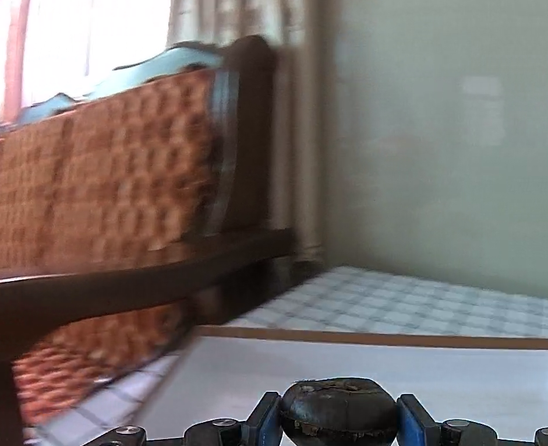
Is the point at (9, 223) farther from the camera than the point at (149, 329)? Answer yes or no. Yes
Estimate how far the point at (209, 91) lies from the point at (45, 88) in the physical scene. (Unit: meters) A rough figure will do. About 1.25 metres apart.
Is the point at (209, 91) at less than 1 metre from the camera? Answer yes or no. Yes
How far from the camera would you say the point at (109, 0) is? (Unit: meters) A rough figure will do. That's 1.25 metres.
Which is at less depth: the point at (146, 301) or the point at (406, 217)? The point at (146, 301).
